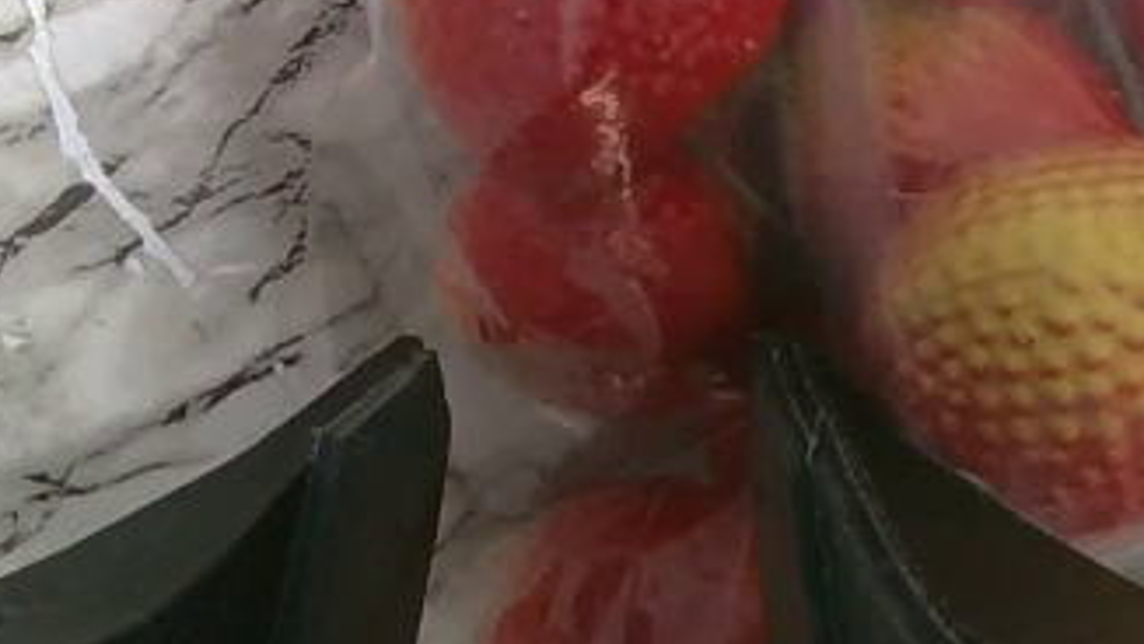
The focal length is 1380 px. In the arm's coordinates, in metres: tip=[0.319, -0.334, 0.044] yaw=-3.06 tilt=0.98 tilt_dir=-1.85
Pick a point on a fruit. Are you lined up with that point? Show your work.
Fruit: pixel (1086, 316)
Where the gripper would land if it went straight down: (593, 364)
Offset right in the picture ≈ 0.028 m
Offset up in the picture ≈ 0.007 m
Picture right, in the arm's axes = (cos(yaw), sin(yaw)) = (cos(-3.06), sin(-3.06)) = (-0.997, -0.082)
Picture up, in the arm's axes = (-sin(yaw), cos(yaw)) = (0.082, -0.997)
Move = offset right * picture right + offset up * picture up = 0.028 * (-0.997, -0.082) + 0.007 * (0.082, -0.997) = (-0.027, -0.009) m
New position = tip + move = (0.319, -0.334) + (-0.027, -0.009) = (0.292, -0.343) m
Distance to move = sqrt((-0.027)^2 + (-0.009)^2) = 0.028 m
Lined up (within 0.02 m)? 0.028 >= 0.02, so no
